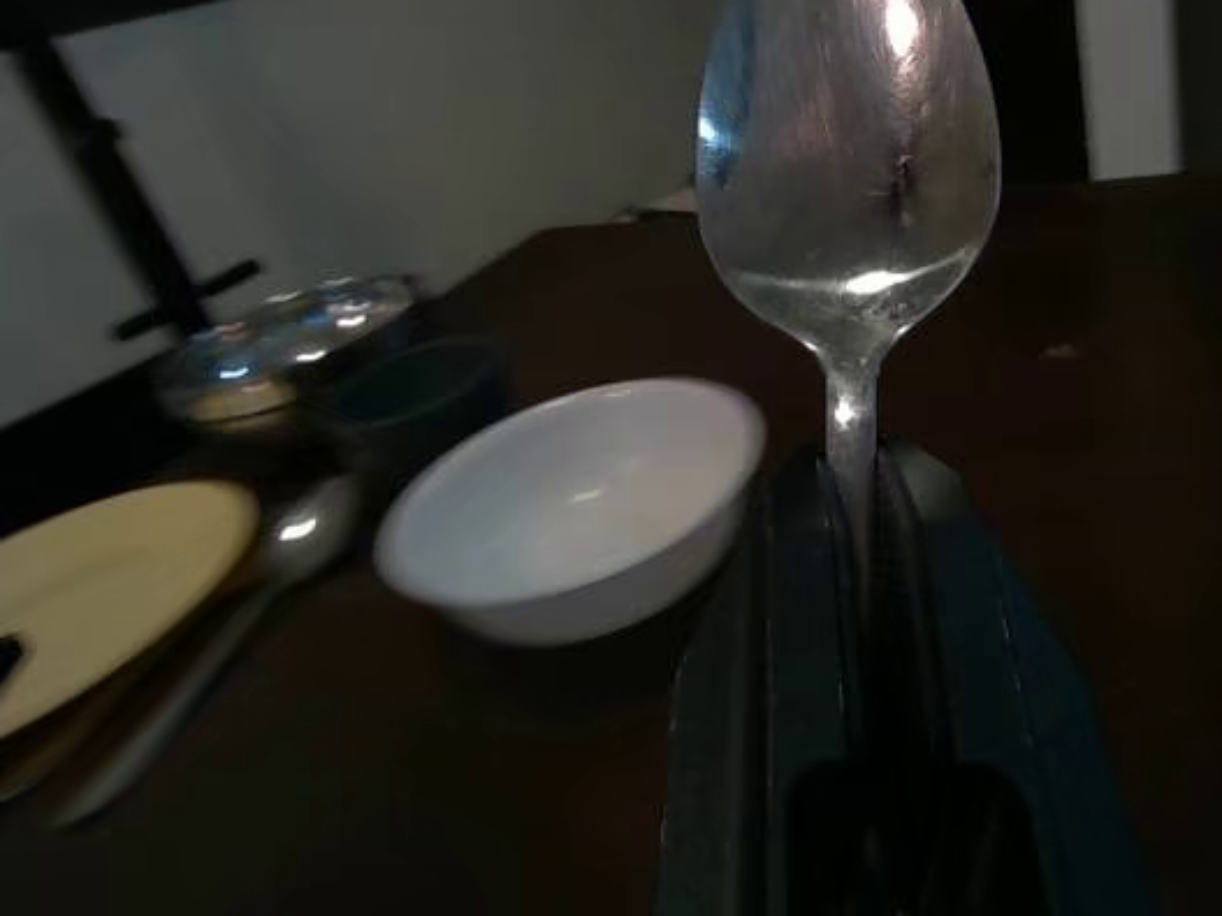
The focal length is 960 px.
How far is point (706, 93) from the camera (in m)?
0.138
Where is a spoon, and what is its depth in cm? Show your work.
Location: (847, 133)
Edge pixels: (708, 250), (979, 250)
Span in the image = 979 − 708 = 271 px
True span ≈ 3.8 cm
Depth = focal length × true span / span in the image = 960 × 3.8 / 271 = 13.5 cm
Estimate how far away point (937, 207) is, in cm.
12.6
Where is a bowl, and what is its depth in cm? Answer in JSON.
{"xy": [590, 509], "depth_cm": 43.8}
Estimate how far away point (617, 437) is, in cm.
44.9
